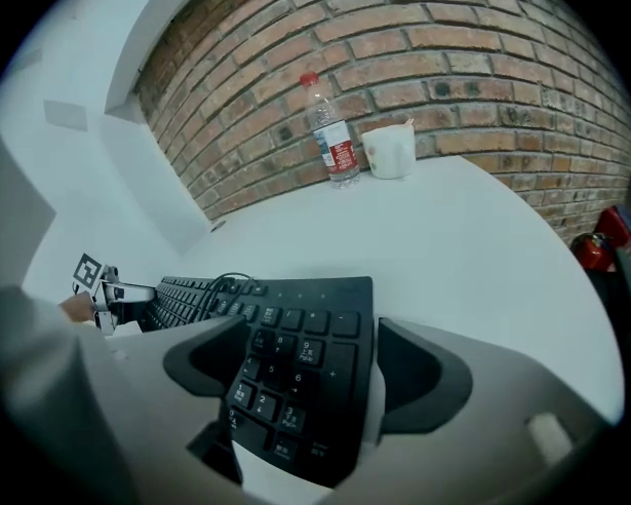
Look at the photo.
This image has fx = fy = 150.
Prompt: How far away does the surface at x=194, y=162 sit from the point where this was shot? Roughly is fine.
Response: around 41cm

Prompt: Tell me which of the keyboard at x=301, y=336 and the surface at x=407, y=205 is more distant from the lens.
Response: the surface at x=407, y=205

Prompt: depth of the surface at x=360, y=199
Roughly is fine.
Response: around 25cm

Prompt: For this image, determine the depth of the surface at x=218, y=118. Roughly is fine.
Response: around 30cm

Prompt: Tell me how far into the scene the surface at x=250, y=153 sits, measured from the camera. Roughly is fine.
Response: around 36cm

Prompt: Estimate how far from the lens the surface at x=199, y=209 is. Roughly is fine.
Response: around 57cm

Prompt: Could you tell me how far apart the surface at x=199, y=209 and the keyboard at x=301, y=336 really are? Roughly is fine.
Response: around 72cm

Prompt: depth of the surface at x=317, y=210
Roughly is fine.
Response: around 27cm

